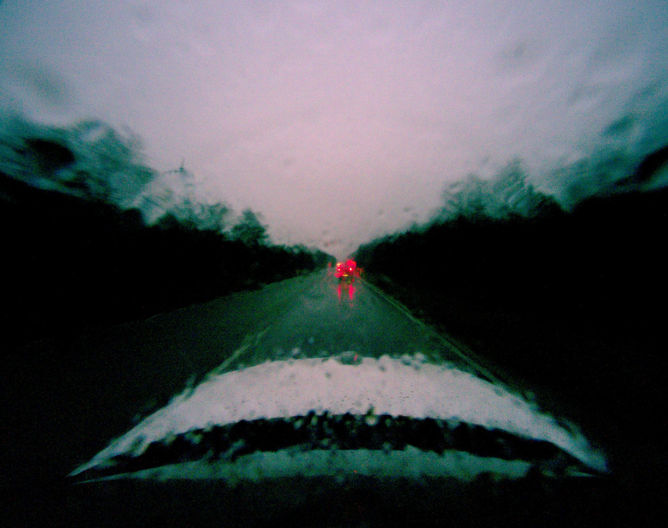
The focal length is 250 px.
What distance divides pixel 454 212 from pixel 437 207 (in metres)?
1.32

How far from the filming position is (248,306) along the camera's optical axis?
30.1 feet

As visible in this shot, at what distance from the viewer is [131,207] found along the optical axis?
13106mm

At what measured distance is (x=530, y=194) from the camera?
18.5 m

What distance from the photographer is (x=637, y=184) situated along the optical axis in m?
7.92

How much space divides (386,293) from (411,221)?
18.9m

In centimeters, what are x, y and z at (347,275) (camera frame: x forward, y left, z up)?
(2408, -87, -123)

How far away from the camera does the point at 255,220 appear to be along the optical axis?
3900 cm

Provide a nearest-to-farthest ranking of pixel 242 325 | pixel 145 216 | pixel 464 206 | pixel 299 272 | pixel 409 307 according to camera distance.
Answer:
pixel 242 325, pixel 409 307, pixel 145 216, pixel 464 206, pixel 299 272

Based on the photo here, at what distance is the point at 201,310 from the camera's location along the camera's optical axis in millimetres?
8427

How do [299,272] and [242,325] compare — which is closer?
[242,325]

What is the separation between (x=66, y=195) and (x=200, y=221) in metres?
13.6

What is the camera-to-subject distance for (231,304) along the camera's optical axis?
9711 mm

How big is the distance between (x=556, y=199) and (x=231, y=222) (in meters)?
26.3

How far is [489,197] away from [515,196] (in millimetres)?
2858

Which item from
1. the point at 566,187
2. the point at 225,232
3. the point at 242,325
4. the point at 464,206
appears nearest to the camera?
the point at 242,325

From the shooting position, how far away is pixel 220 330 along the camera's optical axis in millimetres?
5947

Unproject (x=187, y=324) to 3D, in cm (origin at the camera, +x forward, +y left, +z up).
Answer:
(650, 393, -158)

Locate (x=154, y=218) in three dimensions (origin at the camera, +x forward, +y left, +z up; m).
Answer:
(14.31, 10.55, 2.49)

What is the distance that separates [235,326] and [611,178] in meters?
12.5

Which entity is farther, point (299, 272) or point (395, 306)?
point (299, 272)

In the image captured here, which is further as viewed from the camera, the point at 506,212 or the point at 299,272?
the point at 299,272

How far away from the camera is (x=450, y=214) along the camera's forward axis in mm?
19258
